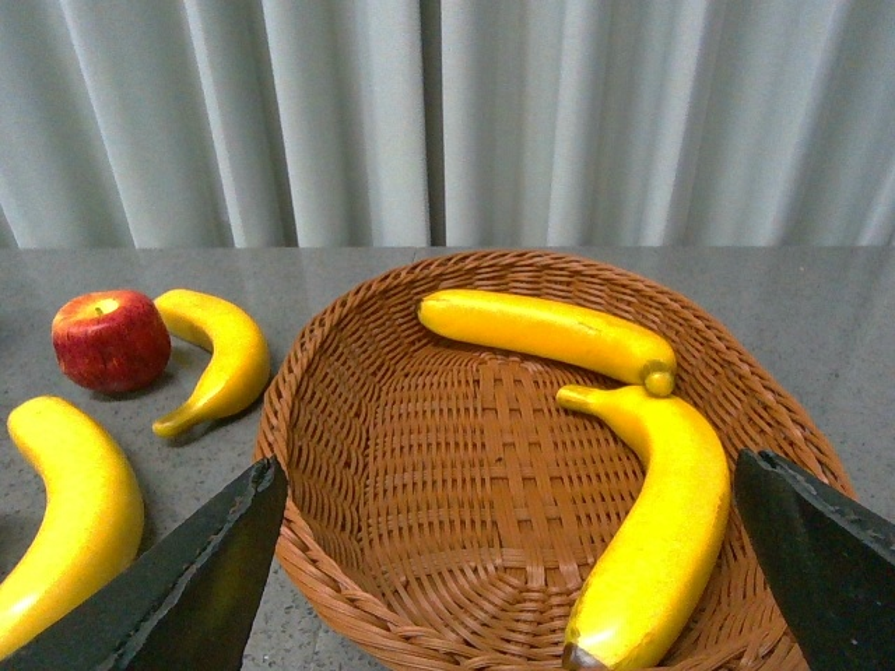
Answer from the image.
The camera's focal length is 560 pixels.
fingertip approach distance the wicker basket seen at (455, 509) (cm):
13
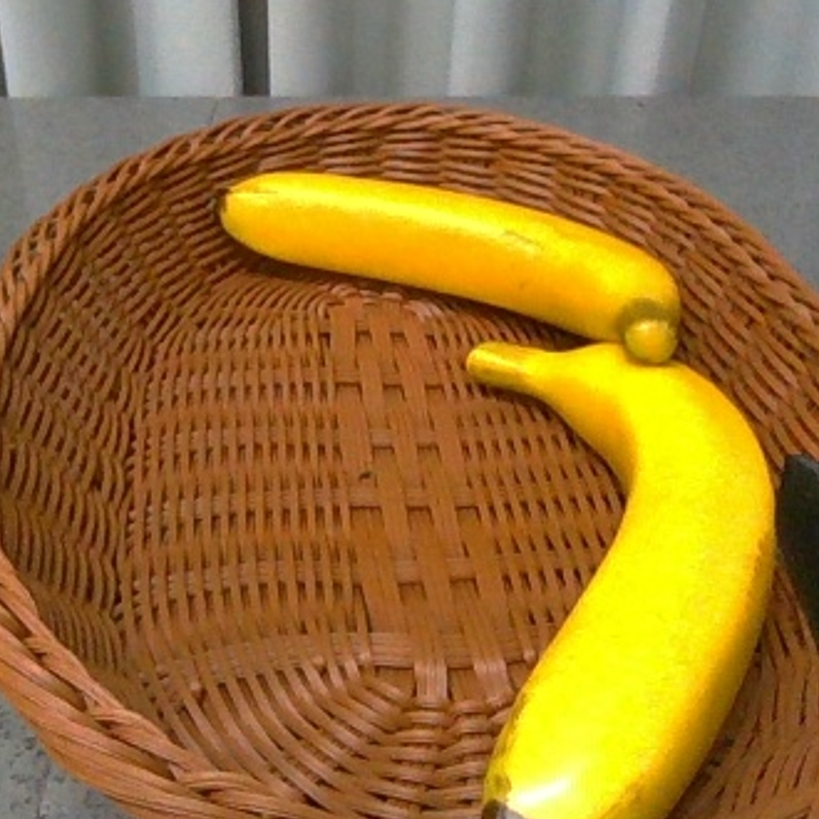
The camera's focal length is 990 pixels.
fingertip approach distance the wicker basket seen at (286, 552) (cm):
13
